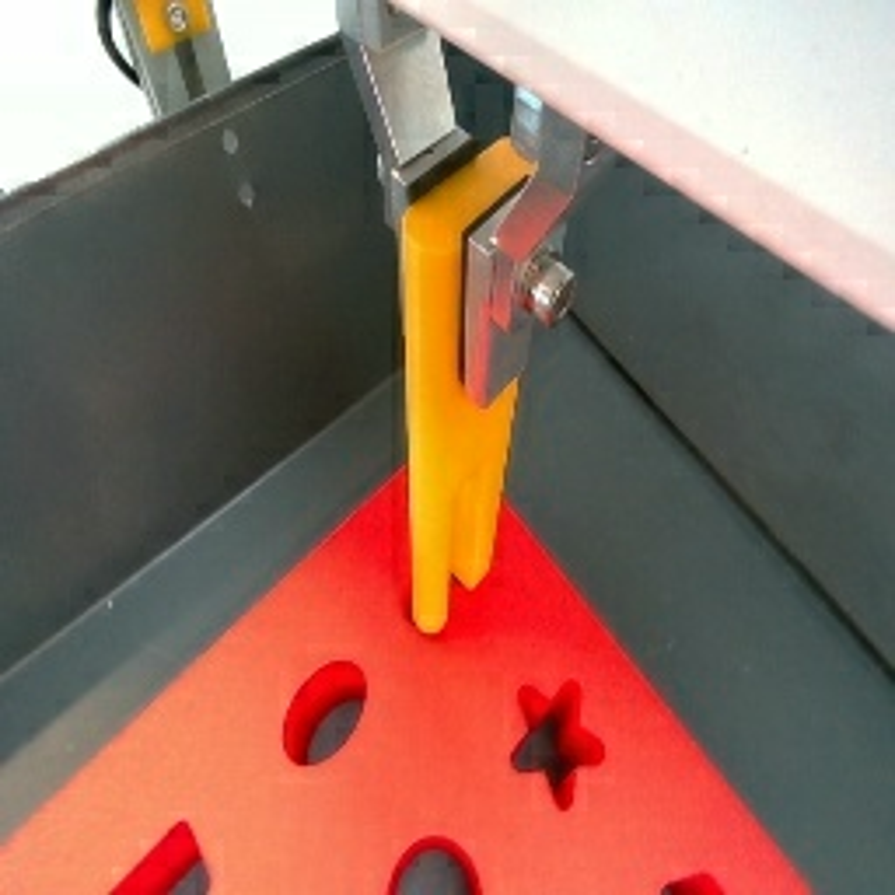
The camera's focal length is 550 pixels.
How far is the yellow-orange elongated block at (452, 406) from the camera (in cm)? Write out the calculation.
Actual size ≈ 14.9 cm
Opposite edges: (439, 631), (468, 164)
Apparent size = √((468 - 439)² + (631 - 164)²) = 468 px
Depth = focal length · actual size / apparent size = 550 · 14.9 / 468 = 17.5 cm
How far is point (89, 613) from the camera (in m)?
0.290
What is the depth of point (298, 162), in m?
0.267
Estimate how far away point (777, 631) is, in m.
0.290
